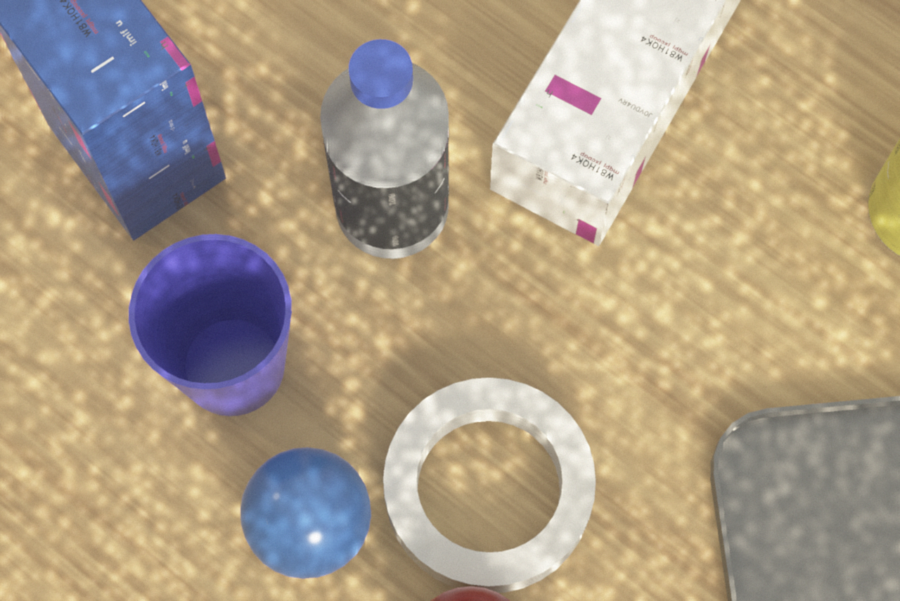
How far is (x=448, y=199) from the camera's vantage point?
0.974 m

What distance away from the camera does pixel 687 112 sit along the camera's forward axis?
1.013 m

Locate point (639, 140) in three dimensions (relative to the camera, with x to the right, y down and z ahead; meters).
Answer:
(0.100, -0.085, 0.936)

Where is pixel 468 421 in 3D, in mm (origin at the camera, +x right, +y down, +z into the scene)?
(10, 65, 949)

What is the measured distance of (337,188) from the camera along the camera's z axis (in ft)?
3.032

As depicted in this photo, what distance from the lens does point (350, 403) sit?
3.143ft

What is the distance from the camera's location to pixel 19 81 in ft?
3.343

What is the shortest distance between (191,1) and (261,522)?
33.0 centimetres

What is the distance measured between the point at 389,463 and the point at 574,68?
0.233m

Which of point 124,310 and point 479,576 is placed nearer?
point 479,576

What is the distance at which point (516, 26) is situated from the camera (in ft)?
3.380

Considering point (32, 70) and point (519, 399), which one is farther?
point (519, 399)

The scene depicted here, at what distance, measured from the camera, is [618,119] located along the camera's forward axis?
0.940m

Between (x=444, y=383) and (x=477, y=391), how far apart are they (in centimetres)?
3.2

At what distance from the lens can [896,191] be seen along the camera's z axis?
0.934 m

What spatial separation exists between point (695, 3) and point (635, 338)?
0.185 metres

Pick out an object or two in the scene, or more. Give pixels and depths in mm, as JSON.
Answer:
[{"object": "box", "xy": [117, 102], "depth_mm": 854}]
